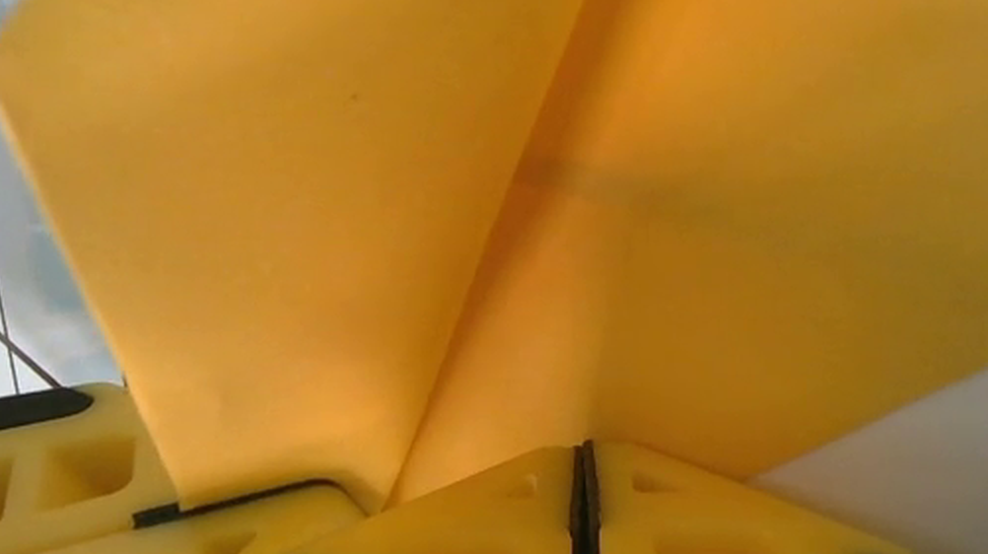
Calculate the end-effector-frame translation, excluding approach, that aligns the gripper with the paper at pixel x=590, y=52. (Unit: cm) Reply in plain English.

0.0 centimetres to the right and 5.0 centimetres up in the tool frame.

distance from camera to the paper at pixel x=590, y=52 in cm? Reply in plain English.

About 8.1 centimetres from the camera.

